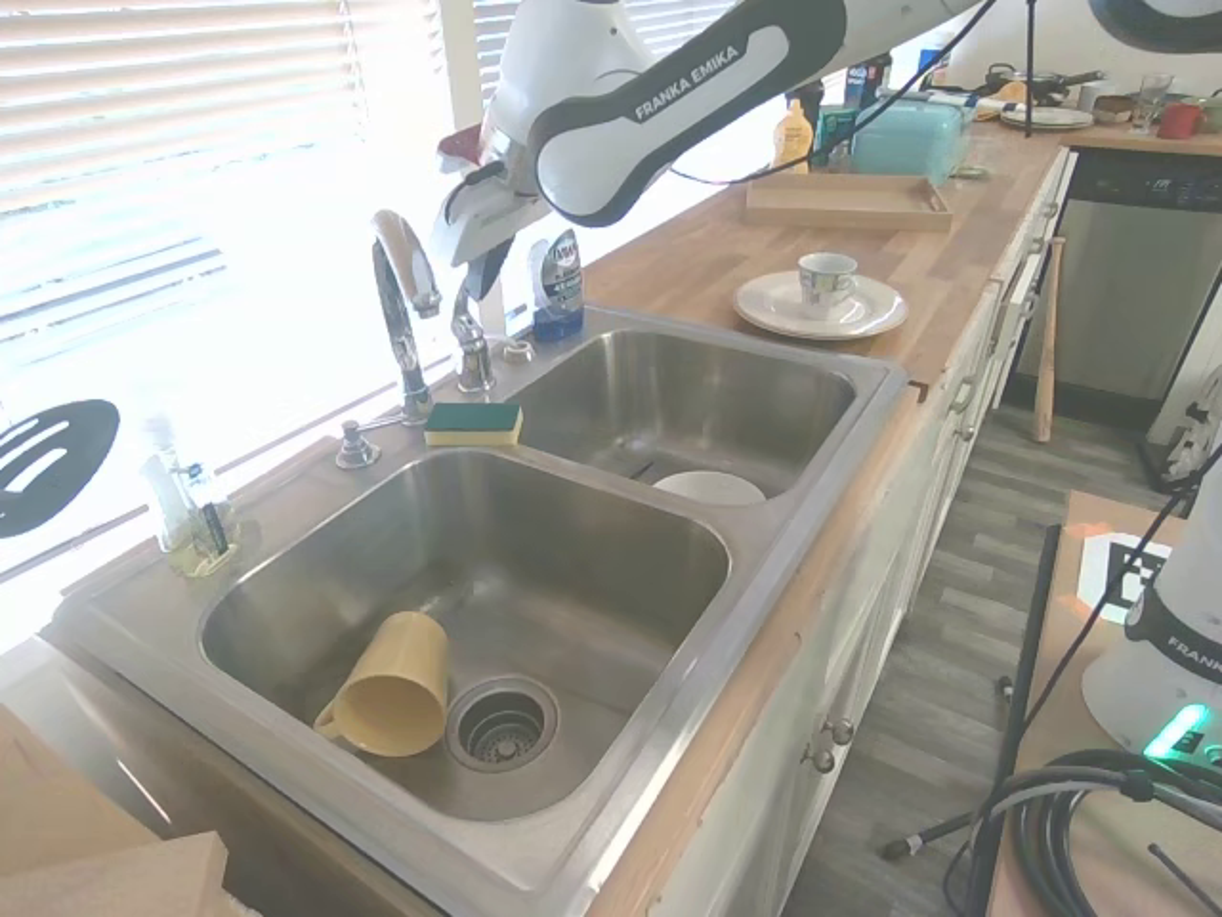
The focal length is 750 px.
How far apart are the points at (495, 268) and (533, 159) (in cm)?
24.5
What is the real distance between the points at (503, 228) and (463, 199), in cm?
8.2
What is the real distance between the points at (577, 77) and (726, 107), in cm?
16.8
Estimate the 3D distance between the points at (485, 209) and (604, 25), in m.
0.18
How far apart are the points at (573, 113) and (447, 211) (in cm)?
17.2
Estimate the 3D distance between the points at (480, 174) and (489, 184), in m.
0.02
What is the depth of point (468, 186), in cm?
67.3
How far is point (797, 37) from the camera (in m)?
0.49
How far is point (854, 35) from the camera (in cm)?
50.3
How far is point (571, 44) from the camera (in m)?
0.61
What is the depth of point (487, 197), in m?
0.69
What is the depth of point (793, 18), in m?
0.49
